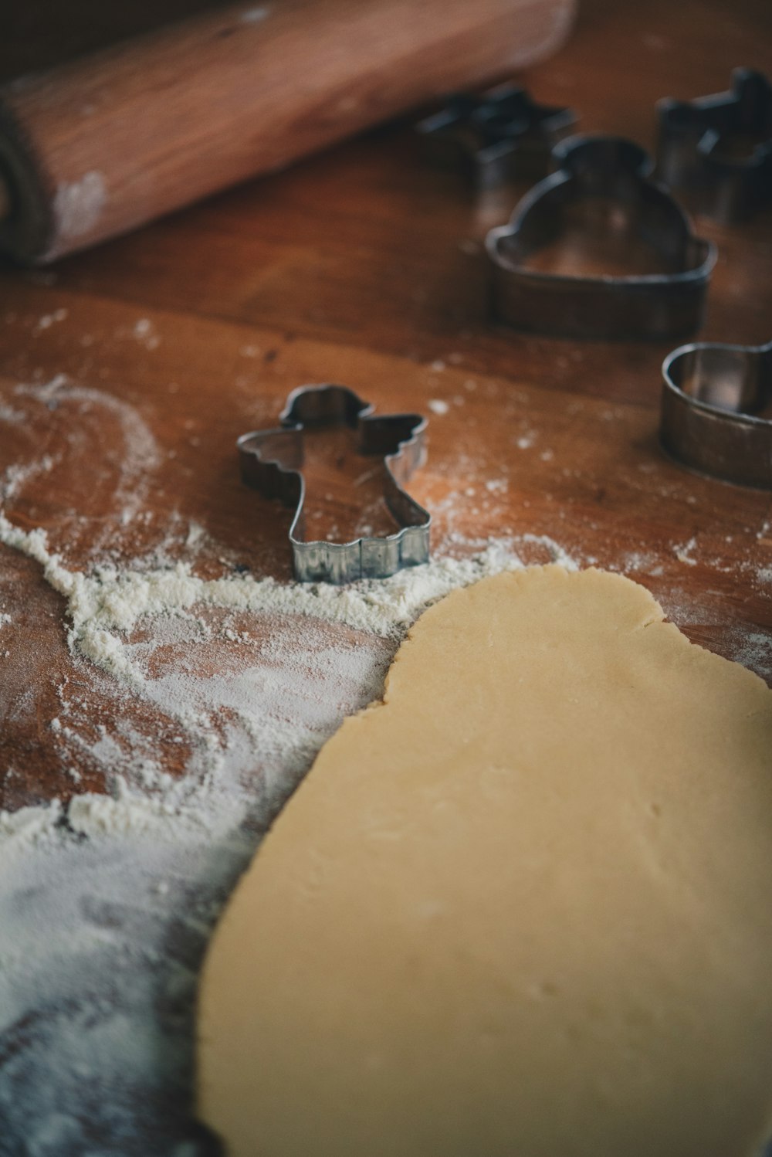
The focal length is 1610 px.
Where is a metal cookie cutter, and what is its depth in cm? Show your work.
Position in the image: (620, 212)
Edges: (490, 230), (707, 279)
Apparent size = √((707 - 490)² + (279 - 230)²) = 222 px
True size ≈ 6.5 cm
Depth = focal length × true size / apparent size = 1610 × 6.5 / 222 = 47.1 cm
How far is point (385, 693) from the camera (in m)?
0.354
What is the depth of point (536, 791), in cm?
33.6
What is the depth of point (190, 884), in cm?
33.1
